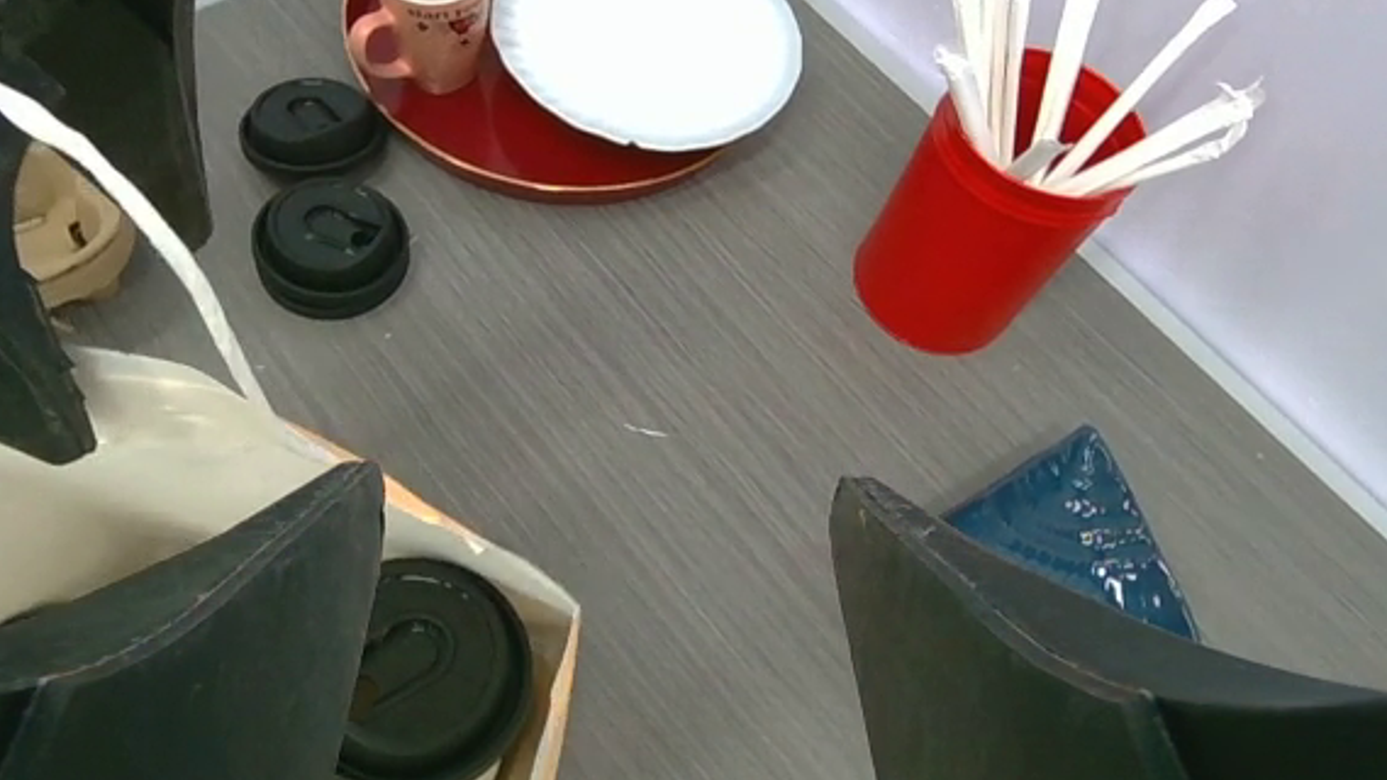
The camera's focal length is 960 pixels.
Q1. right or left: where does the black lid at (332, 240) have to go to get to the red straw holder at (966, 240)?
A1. right

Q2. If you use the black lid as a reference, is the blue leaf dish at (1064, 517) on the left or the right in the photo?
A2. right

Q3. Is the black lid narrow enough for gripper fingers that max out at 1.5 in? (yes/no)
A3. no

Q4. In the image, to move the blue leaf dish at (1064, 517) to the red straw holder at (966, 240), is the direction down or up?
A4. up

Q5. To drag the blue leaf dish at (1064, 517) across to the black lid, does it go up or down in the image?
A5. up

